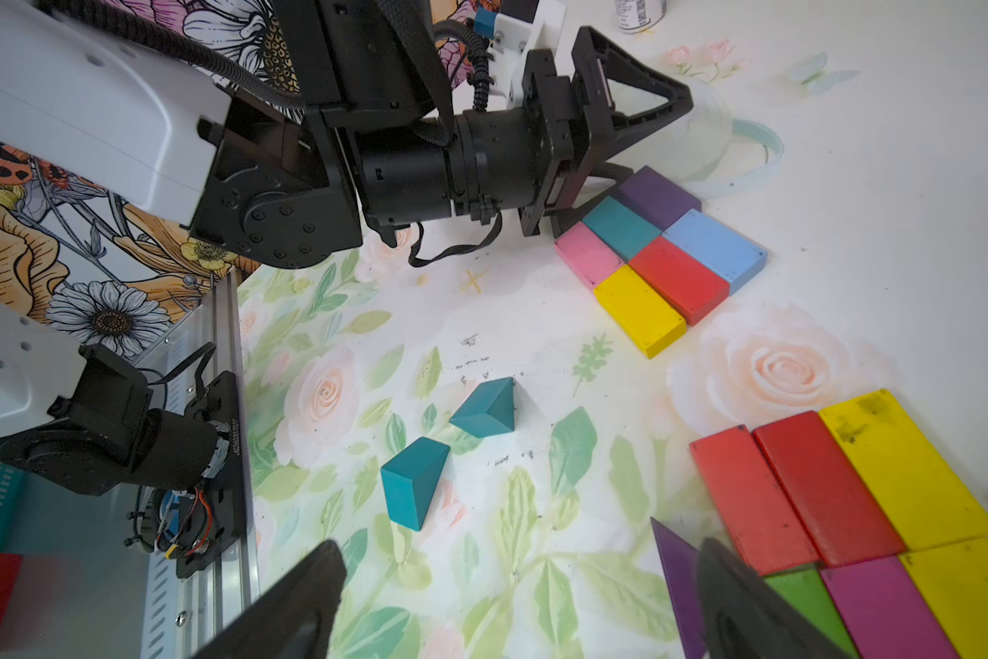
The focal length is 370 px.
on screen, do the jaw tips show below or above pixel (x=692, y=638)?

above

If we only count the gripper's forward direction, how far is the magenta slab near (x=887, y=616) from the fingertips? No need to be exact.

around 2 centimeters

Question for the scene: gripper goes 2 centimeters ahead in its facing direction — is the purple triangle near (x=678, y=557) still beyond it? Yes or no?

yes

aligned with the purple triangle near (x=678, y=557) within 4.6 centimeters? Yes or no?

no

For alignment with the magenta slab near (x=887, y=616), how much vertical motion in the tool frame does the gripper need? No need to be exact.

6 centimeters down

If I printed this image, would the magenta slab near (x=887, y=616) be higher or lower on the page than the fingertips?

lower

